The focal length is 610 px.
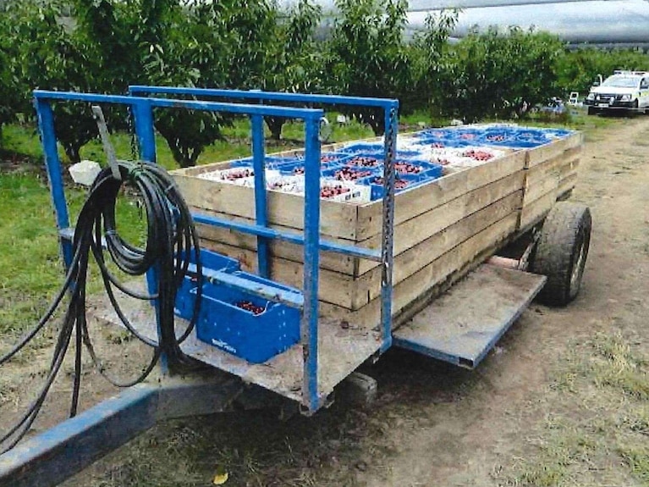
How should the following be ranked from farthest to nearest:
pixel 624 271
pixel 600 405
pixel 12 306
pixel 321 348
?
1. pixel 624 271
2. pixel 12 306
3. pixel 600 405
4. pixel 321 348

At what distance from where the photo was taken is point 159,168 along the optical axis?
2087 millimetres

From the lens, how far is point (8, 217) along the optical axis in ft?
21.8

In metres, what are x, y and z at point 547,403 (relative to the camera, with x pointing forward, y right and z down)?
(3.41, 1.26, 0.90)

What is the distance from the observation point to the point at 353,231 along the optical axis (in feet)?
9.02

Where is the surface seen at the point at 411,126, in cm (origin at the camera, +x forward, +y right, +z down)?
(1516, 219, -292)

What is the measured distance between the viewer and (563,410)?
3343mm

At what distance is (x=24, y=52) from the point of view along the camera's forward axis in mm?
7685

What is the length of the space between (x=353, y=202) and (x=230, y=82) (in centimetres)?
612

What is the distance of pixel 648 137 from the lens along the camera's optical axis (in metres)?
16.0

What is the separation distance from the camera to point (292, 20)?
10335 millimetres

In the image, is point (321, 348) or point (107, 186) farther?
point (321, 348)

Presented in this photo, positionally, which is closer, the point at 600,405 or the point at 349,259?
the point at 349,259

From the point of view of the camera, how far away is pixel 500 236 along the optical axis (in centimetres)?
443

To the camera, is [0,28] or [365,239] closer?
[365,239]

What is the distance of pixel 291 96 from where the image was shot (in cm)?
272

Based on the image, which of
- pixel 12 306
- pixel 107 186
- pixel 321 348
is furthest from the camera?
pixel 12 306

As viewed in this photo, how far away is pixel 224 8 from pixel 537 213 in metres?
4.69

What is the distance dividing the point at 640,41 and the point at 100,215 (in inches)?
1479

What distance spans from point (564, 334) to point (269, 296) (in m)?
2.86

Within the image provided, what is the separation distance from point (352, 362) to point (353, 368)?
0.05 m

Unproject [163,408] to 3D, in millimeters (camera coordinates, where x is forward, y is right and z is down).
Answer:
(2326, -612, 629)

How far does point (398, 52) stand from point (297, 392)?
341 inches
